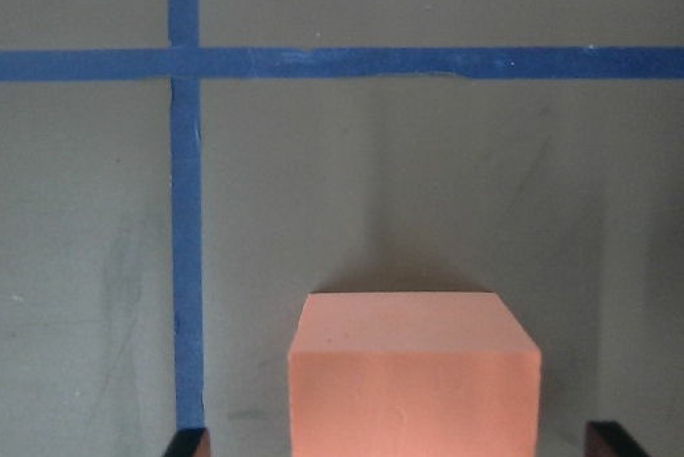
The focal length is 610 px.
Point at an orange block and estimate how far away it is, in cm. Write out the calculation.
Position in the image: (414, 387)
Edges: (291, 413), (536, 413)
Size in pixels = 536 - 291 = 245 px
Physical size ~ 6.0 cm
Depth = focal length * physical size / size in pixels = 610 * 6.0 / 245 = 14.9 cm
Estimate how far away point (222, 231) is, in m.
0.205
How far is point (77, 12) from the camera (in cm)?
20.0
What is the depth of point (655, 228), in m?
0.197
